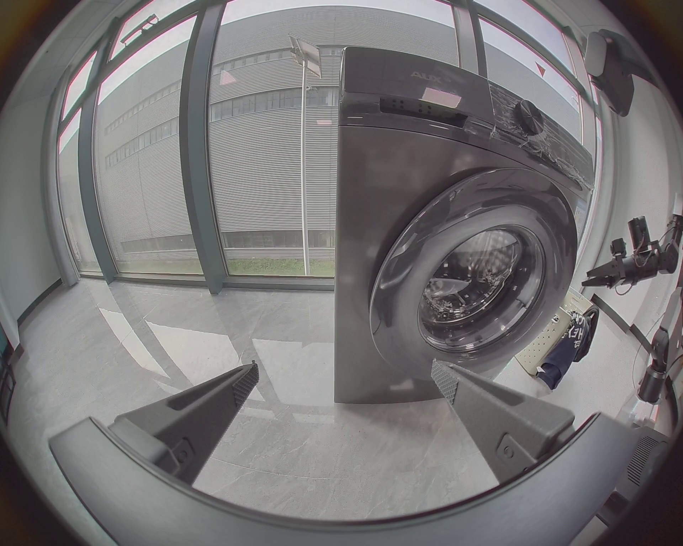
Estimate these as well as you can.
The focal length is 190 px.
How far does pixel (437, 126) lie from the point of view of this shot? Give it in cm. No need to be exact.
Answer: 18 centimetres or so.
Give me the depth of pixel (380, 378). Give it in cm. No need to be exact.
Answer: Around 45 centimetres.
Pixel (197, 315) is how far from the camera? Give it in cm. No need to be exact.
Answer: Maybe 88 centimetres.
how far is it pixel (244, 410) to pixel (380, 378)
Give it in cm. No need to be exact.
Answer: About 46 centimetres, straight-line.
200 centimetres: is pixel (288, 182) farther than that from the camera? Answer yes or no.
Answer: No
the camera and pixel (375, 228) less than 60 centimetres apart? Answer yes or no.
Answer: Yes
